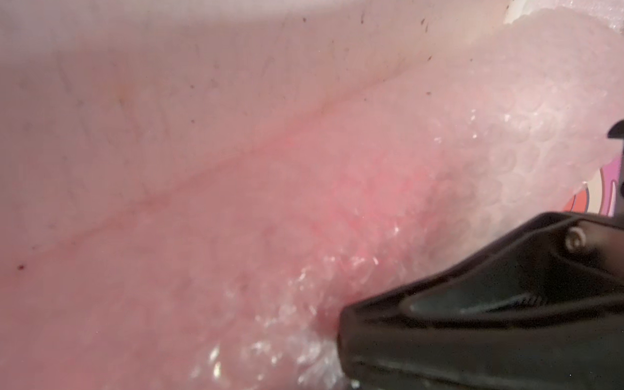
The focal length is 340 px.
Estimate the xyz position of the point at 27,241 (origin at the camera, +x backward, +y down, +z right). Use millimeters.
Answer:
(-77, 9, -59)

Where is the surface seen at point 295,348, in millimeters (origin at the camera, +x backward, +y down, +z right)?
(-77, 33, -3)

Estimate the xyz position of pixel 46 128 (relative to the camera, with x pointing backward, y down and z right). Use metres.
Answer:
(-0.069, -0.011, -0.049)

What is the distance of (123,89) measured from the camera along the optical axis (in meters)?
0.07

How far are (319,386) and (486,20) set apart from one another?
17.7cm

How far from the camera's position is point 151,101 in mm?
79

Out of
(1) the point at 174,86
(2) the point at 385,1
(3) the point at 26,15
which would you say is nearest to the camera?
(3) the point at 26,15

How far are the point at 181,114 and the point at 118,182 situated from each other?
2.0 centimetres

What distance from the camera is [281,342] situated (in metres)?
0.08

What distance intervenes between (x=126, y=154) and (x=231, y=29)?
36 mm

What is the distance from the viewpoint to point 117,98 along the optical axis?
0.245 feet

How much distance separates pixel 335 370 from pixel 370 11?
0.10 metres

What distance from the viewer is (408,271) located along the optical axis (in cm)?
9.3

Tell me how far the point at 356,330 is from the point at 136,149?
0.205ft

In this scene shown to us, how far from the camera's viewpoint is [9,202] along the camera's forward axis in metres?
0.07

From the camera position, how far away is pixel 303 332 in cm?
7.8

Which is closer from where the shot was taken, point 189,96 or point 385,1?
point 189,96

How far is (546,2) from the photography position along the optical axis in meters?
0.21

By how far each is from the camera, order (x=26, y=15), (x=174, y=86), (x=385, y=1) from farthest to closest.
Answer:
(x=385, y=1) → (x=174, y=86) → (x=26, y=15)

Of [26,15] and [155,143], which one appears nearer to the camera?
[26,15]

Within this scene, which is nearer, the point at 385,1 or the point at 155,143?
the point at 155,143

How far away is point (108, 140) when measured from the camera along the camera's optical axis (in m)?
0.08
